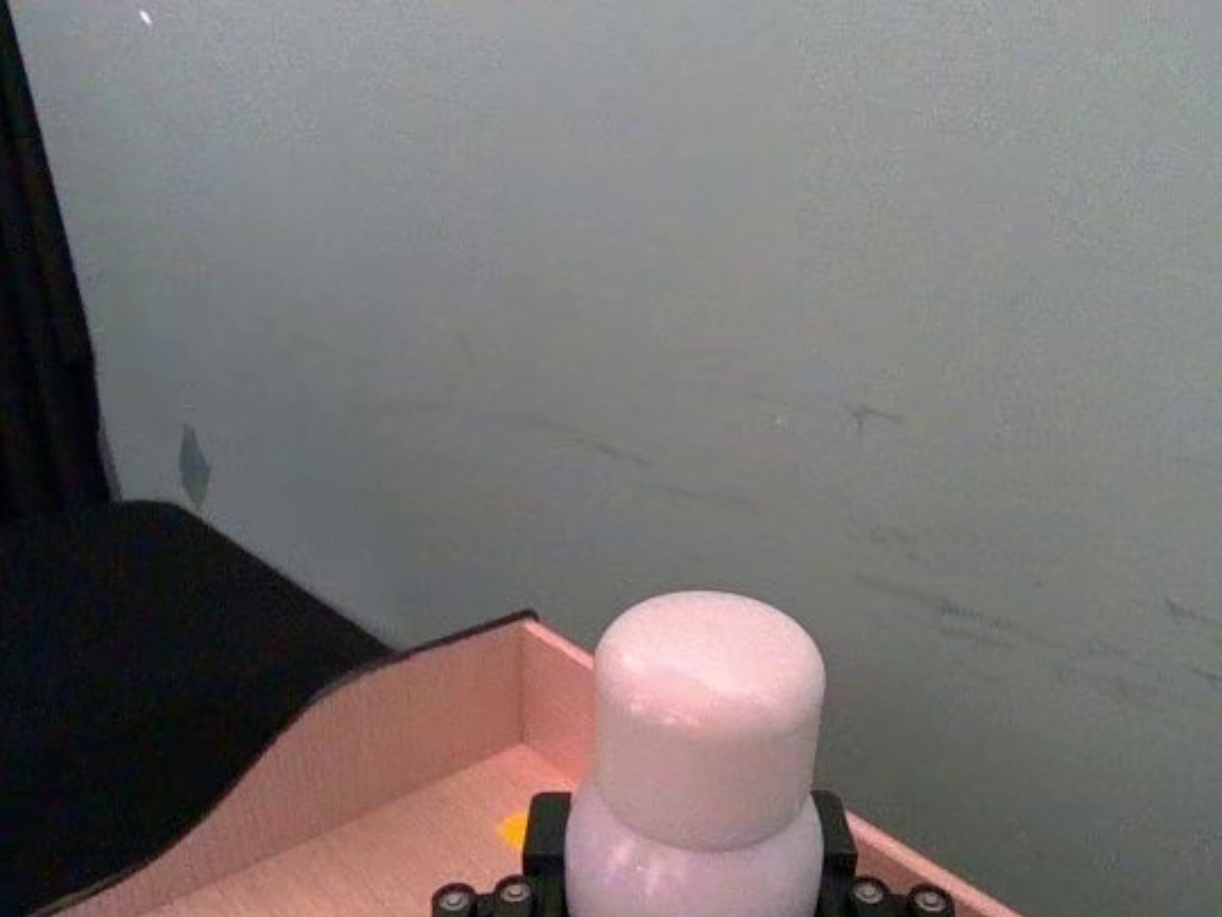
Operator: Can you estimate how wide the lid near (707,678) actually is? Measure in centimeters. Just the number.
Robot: 3.1
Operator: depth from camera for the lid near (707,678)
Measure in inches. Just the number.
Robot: 4.7
